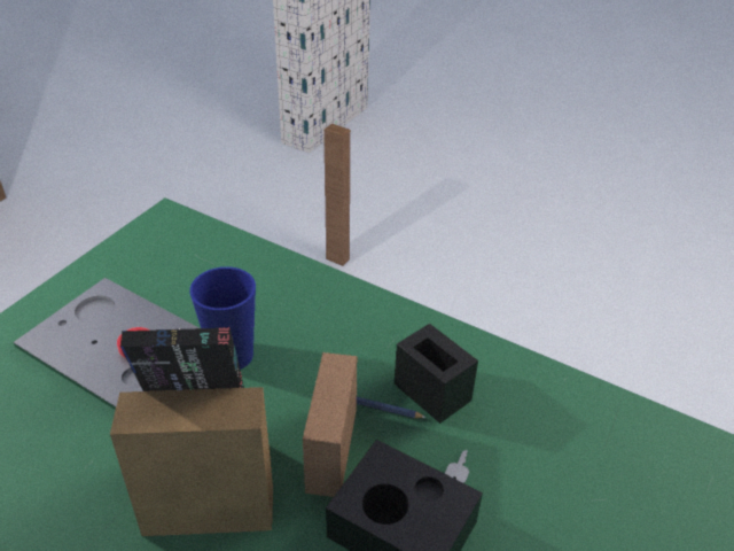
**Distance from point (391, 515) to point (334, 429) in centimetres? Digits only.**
10.5

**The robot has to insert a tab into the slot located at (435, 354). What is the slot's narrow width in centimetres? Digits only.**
2.4

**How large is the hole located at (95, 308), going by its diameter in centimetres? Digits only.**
4.9

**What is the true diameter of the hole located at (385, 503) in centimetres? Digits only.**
4.4

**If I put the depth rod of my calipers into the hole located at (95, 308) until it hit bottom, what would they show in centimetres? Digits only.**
0.5

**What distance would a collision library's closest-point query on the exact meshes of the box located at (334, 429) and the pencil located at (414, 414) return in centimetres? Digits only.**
0.6

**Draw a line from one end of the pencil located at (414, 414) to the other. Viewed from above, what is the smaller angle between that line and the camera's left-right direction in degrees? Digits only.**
17

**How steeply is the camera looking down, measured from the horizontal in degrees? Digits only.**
41

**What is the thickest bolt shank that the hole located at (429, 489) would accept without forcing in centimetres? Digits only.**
2.8

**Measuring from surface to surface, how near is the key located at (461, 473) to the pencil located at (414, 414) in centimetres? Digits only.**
5.8

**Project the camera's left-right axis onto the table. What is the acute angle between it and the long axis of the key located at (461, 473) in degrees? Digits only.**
66

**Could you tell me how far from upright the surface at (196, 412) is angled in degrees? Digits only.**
90

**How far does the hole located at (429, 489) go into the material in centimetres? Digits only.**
0.8

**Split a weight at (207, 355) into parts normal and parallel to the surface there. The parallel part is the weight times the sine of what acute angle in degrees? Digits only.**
72

